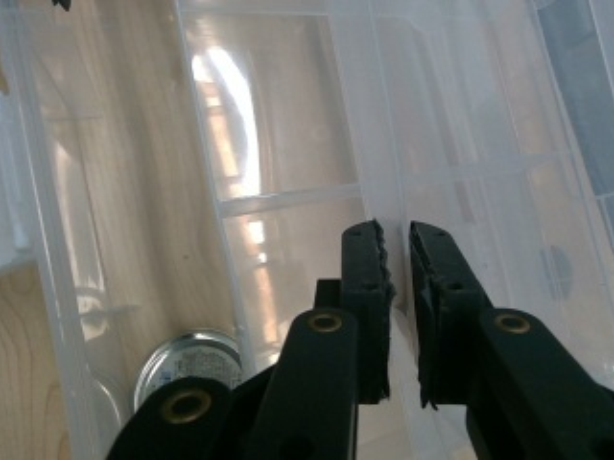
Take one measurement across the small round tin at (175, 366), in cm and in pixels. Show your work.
True size ≈ 6.1 cm
Edge pixels: (139, 375), (238, 353)
Apparent size = √((238 − 139)² + (375 − 353)²) = 101 px
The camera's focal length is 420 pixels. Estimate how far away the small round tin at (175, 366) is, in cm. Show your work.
Depth = focal length × true size / apparent size = 420 × 6.1 / 101 = 25.4 cm
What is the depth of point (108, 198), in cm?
25.2
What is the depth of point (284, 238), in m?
0.269
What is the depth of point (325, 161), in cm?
28.1
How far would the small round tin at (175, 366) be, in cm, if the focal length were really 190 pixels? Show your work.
Depth = focal length × true size / apparent size = 190 × 6.1 / 101 = 11.5 cm
